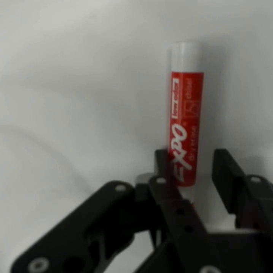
<question>how long is the marker at [186, 113] actually, not in the image
Round it.</question>
<answer>About 8 cm.</answer>
<question>please estimate depth for the marker at [186, 113]
Round it.</question>
<answer>About 14 cm.</answer>
